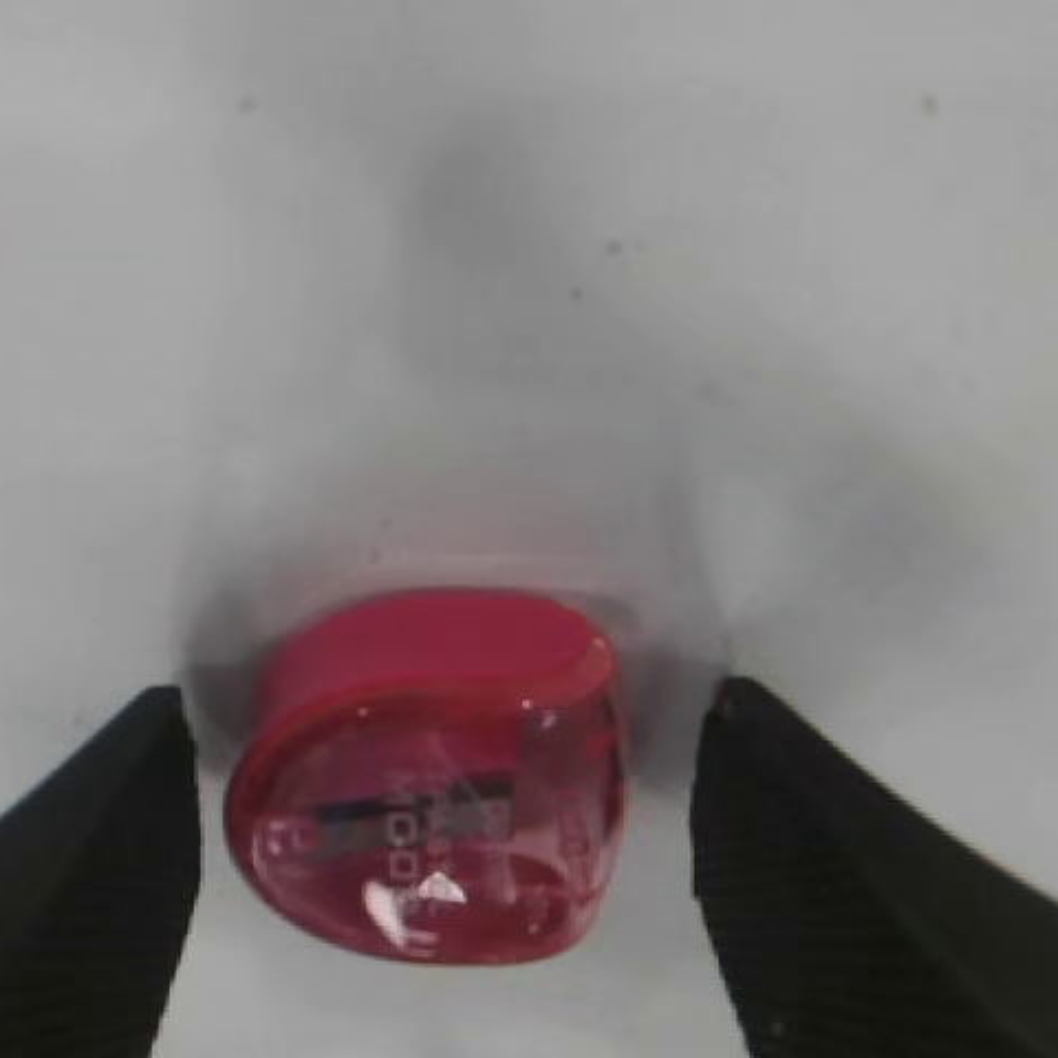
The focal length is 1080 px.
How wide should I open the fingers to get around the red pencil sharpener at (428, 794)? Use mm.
About 39 mm
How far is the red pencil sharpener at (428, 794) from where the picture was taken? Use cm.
About 10.7 cm
